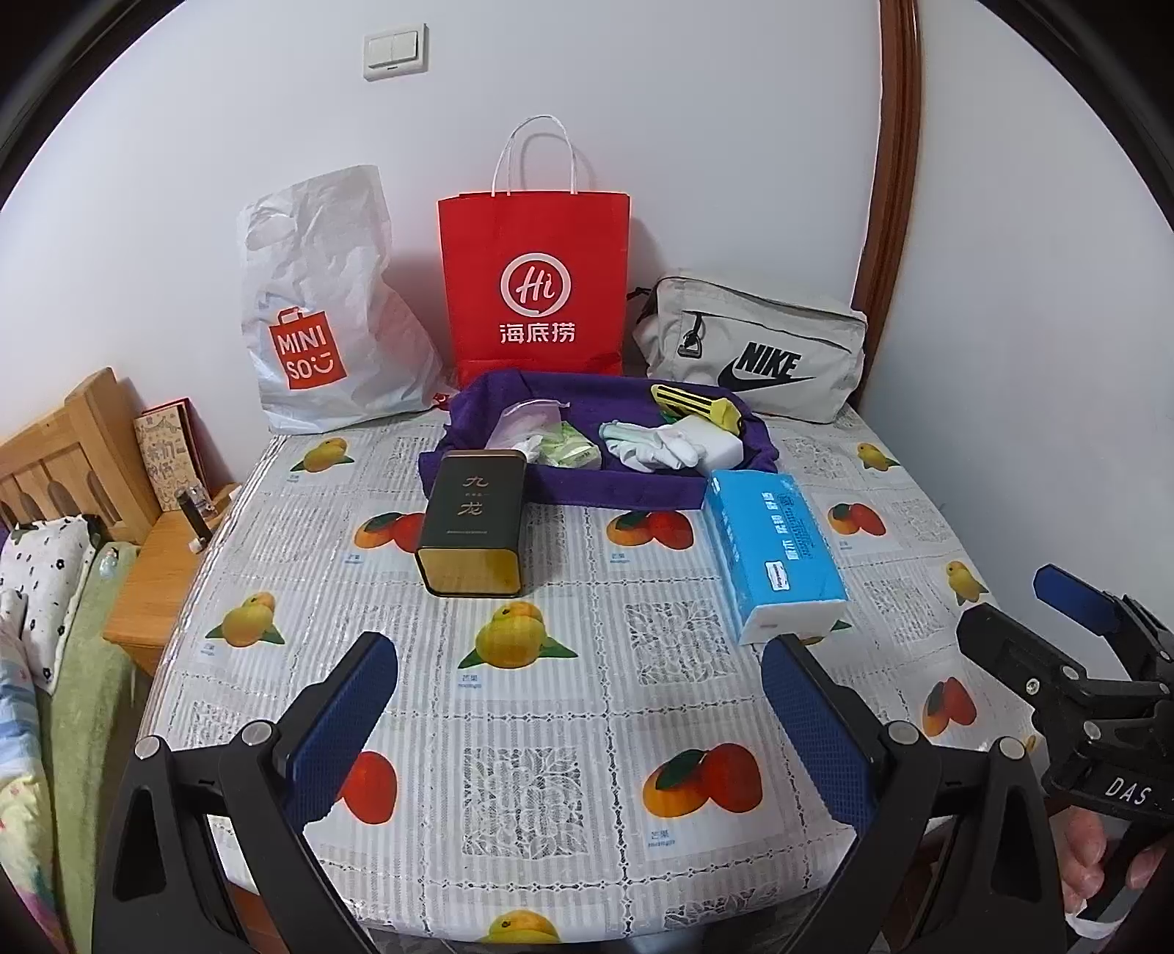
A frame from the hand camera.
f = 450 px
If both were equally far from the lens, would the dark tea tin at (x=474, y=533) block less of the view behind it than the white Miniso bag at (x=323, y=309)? yes
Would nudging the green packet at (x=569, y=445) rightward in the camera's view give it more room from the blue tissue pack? no
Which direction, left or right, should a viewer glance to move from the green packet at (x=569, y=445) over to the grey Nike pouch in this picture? right
